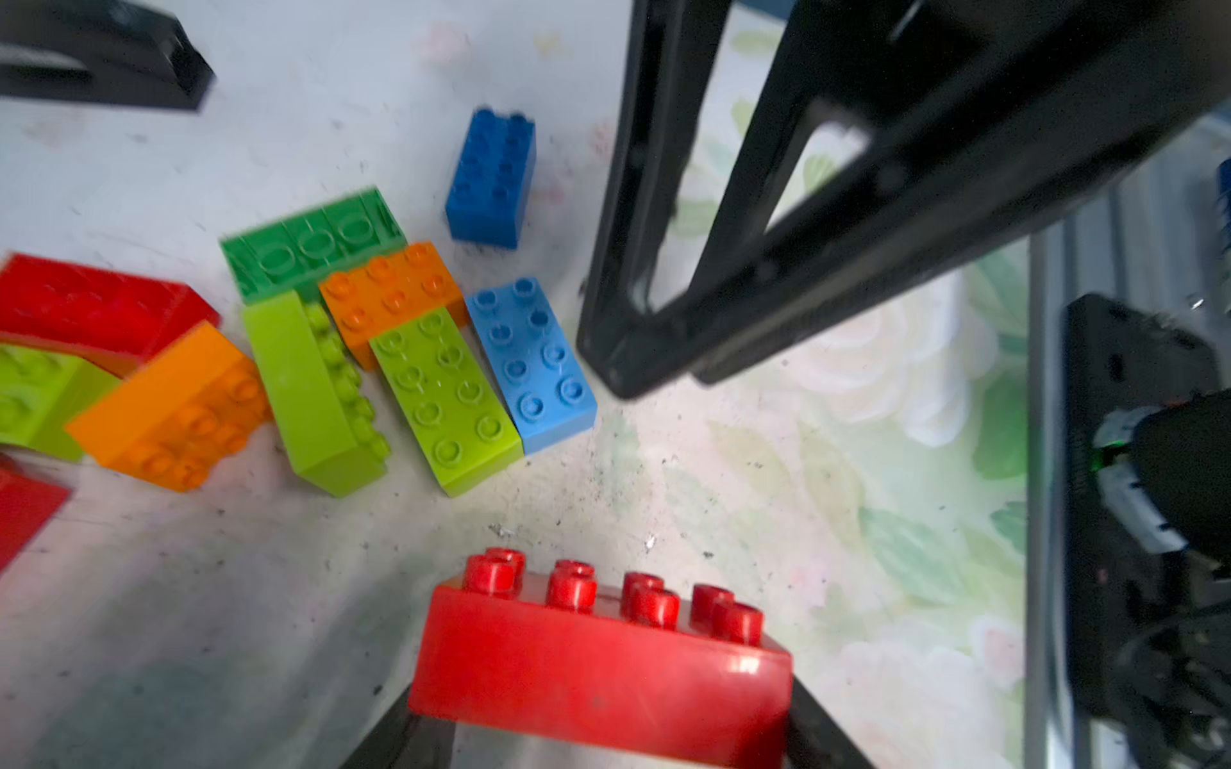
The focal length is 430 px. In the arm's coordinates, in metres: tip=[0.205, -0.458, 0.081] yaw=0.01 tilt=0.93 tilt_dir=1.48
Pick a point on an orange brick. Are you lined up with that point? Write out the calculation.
Orange brick: pixel (181, 414)
Going straight down, the gripper lands at: (602, 655)
Gap right in the picture ≈ -0.129 m
Gap up in the picture ≈ 0.063 m
Picture right, in the arm's axes = (cos(yaw), sin(yaw)) = (cos(0.01), sin(0.01)) = (1.000, 0.010)
Picture up, in the arm's axes = (-sin(yaw), cos(yaw)) = (-0.010, 1.000)
Move = gap right × picture right + gap up × picture up = -0.129 × (1.000, 0.010) + 0.063 × (-0.010, 1.000) = (-0.130, 0.062) m
Target = tip + move = (0.205, -0.458) + (-0.130, 0.062) = (0.075, -0.396) m
Distance to move = √((-0.130)² + 0.062²) = 0.144 m
Lined up (within 0.02 m)? 0.144 ≥ 0.02, so no
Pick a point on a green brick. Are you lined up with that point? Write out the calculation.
Green brick: pixel (459, 420)
Going straight down, the gripper lands at: (602, 655)
Gap right in the picture ≈ -0.045 m
Gap up in the picture ≈ 0.067 m
Picture right, in the arm's axes = (cos(yaw), sin(yaw)) = (cos(0.01), sin(0.01)) = (1.000, 0.010)
Picture up, in the arm's axes = (-sin(yaw), cos(yaw)) = (-0.010, 1.000)
Move = gap right × picture right + gap up × picture up = -0.045 × (1.000, 0.010) + 0.067 × (-0.010, 1.000) = (-0.046, 0.067) m
Target = tip + move = (0.205, -0.458) + (-0.046, 0.067) = (0.159, -0.391) m
Distance to move = √((-0.046)² + 0.067²) = 0.081 m
Lined up (within 0.02 m)? 0.081 ≥ 0.02, so no
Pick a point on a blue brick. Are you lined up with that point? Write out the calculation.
Blue brick: pixel (485, 209)
Going straight down, the gripper lands at: (602, 655)
Gap right in the picture ≈ -0.047 m
Gap up in the picture ≈ 0.162 m
Picture right, in the arm's axes = (cos(yaw), sin(yaw)) = (cos(0.01), sin(0.01)) = (1.000, 0.010)
Picture up, in the arm's axes = (-sin(yaw), cos(yaw)) = (-0.010, 1.000)
Move = gap right × picture right + gap up × picture up = -0.047 × (1.000, 0.010) + 0.162 × (-0.010, 1.000) = (-0.049, 0.162) m
Target = tip + move = (0.205, -0.458) + (-0.049, 0.162) = (0.156, -0.296) m
Distance to move = √((-0.049)² + 0.162²) = 0.169 m
Lined up (within 0.02 m)? 0.169 ≥ 0.02, so no
